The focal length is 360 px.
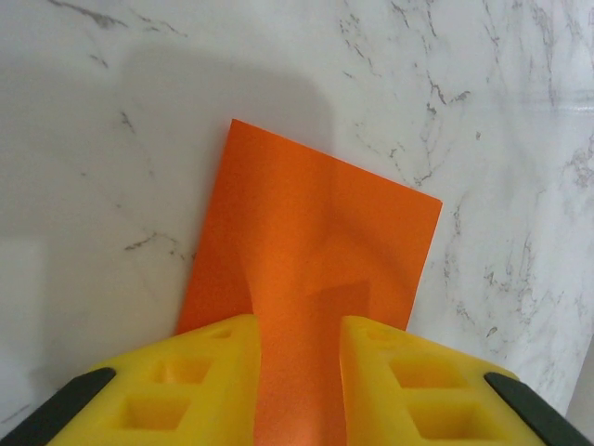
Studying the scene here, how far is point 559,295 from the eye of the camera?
312 millimetres

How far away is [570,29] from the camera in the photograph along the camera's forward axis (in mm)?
192

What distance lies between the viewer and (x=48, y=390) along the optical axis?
2.56 inches

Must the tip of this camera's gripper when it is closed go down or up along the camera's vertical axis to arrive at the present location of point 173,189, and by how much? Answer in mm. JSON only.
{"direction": "up", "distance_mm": 36}

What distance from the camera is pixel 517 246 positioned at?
213mm

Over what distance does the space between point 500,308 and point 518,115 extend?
0.374 feet

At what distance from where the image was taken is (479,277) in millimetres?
185

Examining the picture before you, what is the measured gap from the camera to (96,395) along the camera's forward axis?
0.184ft

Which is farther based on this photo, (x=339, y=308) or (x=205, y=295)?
(x=339, y=308)

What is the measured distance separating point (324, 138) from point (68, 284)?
66 millimetres

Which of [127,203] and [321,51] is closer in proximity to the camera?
[127,203]

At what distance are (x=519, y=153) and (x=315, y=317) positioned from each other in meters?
0.147

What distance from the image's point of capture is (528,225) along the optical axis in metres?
0.218

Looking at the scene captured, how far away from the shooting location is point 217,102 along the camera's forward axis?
0.074 metres

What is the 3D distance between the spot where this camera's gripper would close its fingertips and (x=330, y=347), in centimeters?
2.4

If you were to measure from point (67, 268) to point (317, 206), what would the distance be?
0.059 meters

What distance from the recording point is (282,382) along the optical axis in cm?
10.5

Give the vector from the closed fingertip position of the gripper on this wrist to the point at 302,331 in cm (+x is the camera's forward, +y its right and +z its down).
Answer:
(0.9, 0.1, 0.2)

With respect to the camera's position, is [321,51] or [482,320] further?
[482,320]

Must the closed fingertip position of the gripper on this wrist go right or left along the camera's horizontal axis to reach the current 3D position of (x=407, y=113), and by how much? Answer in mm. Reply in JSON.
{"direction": "right", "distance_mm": 35}

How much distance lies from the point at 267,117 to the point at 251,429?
7.4cm

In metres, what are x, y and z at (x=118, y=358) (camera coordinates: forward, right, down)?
(0.068, -0.033, 0.026)

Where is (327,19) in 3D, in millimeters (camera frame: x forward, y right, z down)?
(87, 8, -49)

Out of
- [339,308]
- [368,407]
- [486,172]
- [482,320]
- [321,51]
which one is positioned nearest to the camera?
[368,407]

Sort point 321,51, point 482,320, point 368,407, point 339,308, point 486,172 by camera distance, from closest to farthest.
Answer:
point 368,407 < point 321,51 < point 339,308 < point 486,172 < point 482,320

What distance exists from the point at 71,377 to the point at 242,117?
2.40 inches

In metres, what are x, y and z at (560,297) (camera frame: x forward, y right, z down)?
(0.317, 0.233, 0.067)
